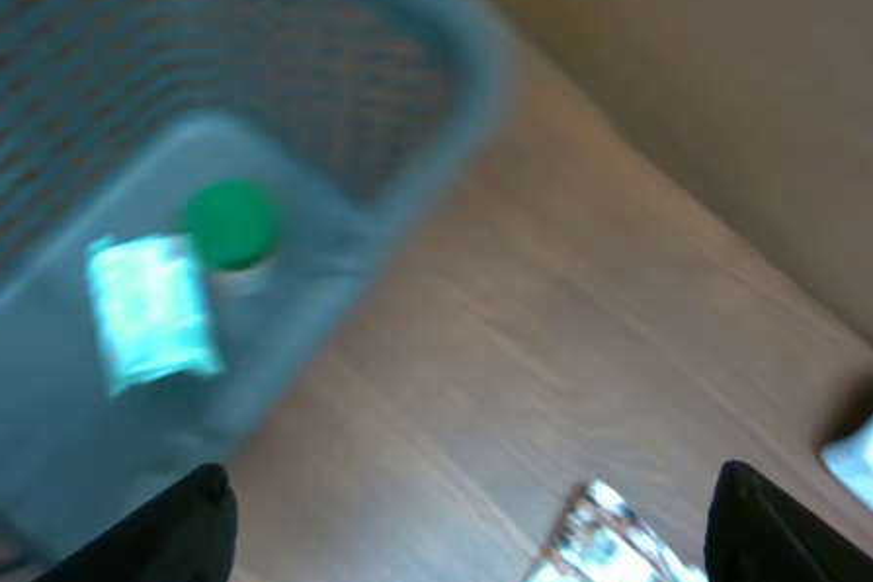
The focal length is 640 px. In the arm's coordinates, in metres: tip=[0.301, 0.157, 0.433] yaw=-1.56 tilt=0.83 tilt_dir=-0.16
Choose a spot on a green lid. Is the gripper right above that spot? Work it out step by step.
Green lid: pixel (231, 207)
Spot straight below the gripper: (330, 513)
Error right in the picture ≈ -0.090 m
Error up in the picture ≈ 0.207 m
Picture right, in the arm's axes = (cos(yaw), sin(yaw)) = (cos(-1.56), sin(-1.56)) = (0.011, -1.000)
Picture up, in the arm's axes = (-sin(yaw), cos(yaw)) = (1.000, 0.011)
Move = error right * picture right + error up * picture up = -0.090 * (0.011, -1.000) + 0.207 * (1.000, 0.011) = (0.206, 0.092) m
New position = tip + move = (0.301, 0.157) + (0.206, 0.092) = (0.507, 0.249) m
Distance to move = sqrt(0.206^2 + 0.092^2) = 0.226 m
Lined up (within 0.02 m)? 0.226 >= 0.02, so no
